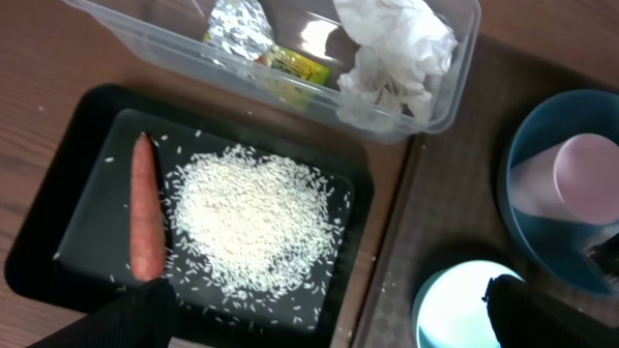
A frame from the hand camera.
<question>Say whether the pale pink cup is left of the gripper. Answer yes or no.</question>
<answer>no</answer>
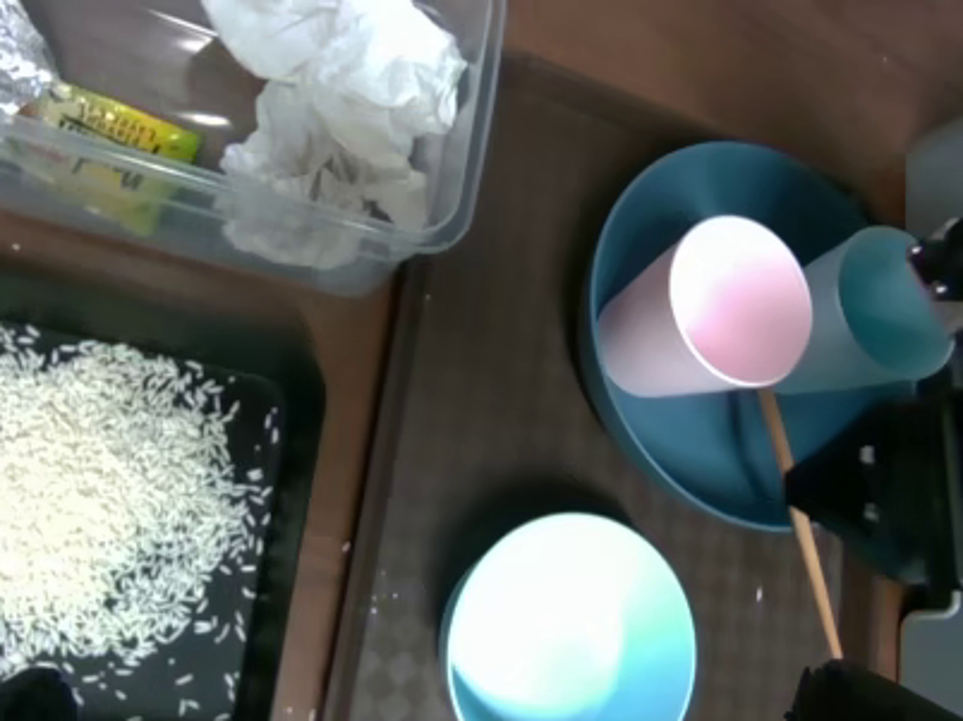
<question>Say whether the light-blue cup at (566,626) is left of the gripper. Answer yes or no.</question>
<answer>no</answer>
